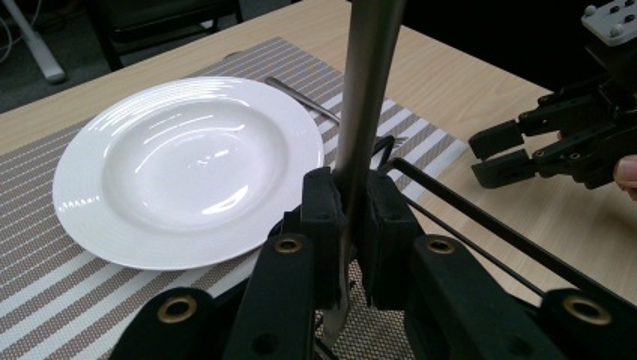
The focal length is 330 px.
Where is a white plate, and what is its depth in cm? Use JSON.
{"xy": [182, 168], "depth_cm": 29.2}
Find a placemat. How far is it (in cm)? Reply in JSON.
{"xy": [74, 296], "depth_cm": 22.5}
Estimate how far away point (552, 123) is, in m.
0.261
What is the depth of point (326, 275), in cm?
7.9
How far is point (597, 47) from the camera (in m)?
0.200
